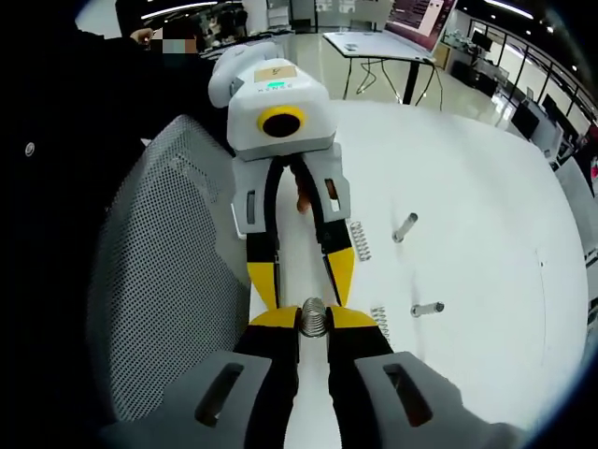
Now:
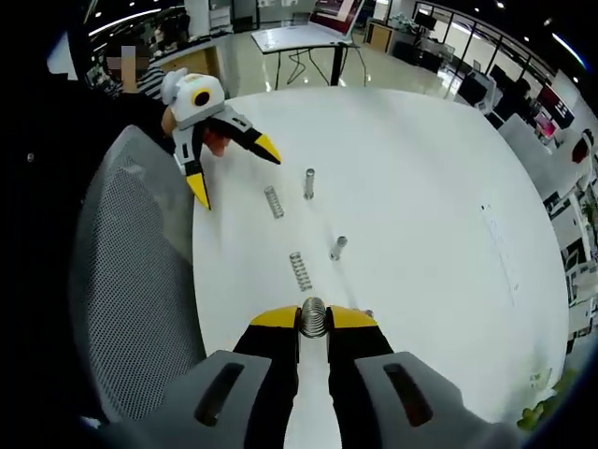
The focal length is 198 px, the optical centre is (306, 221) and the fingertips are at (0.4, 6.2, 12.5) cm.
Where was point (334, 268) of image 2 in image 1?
[414, 326]
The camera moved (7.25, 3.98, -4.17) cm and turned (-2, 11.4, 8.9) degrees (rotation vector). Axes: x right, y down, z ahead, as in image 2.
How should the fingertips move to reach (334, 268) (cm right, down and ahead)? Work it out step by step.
Match in image 1: (414, 326)
Lens distortion: too large to triangulate
Estimated depth ≈ 26.5 cm
Right of the camera ≈ 3.8 cm
Down from the camera ≈ 6.5 cm
Offset = (right, down, depth) - fingertips = (3.8, 6.5, 26.5) - (0.4, 6.2, 12.5) = (3.4, 0.3, 14.0) cm
Between the fingers? no
